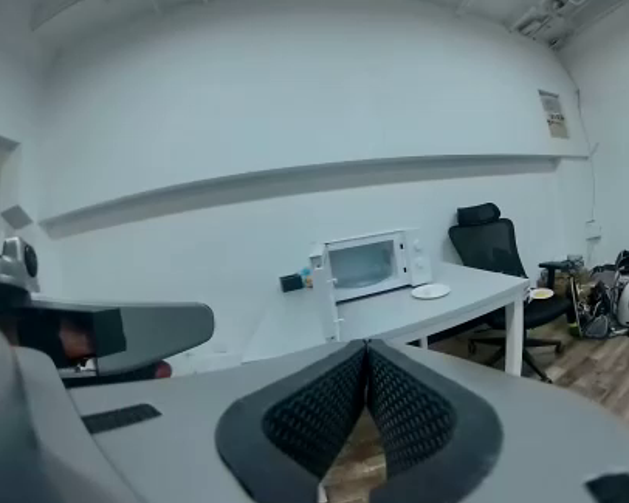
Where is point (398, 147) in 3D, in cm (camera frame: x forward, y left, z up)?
(142.3, -55.9, 71.1)

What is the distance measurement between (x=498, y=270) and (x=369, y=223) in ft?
3.234

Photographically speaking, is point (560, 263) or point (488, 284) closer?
point (488, 284)

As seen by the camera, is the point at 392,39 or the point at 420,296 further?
the point at 392,39

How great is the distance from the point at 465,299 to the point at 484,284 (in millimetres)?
170

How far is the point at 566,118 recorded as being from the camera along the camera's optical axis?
138.7 cm

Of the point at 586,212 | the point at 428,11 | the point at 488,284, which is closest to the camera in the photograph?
the point at 488,284

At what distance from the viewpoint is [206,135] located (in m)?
1.402

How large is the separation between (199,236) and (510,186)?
8.510 feet

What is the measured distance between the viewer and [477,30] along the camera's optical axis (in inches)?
51.53

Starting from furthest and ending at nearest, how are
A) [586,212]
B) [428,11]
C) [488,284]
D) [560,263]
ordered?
[586,212], [428,11], [560,263], [488,284]

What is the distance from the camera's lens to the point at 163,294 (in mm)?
1611

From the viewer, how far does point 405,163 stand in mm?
1572

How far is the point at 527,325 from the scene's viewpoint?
868 mm

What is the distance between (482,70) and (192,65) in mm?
2403

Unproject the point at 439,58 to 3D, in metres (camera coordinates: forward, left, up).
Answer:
(1.351, -0.957, 1.602)

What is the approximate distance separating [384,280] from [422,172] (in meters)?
1.074

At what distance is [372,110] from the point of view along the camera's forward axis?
1.397 meters

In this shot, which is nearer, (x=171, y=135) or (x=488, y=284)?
(x=488, y=284)

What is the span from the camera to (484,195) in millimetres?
1600

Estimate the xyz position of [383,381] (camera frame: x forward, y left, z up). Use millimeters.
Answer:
(92, -27, -57)

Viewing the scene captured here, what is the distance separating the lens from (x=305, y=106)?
139.1 cm

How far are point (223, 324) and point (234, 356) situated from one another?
0.250 m
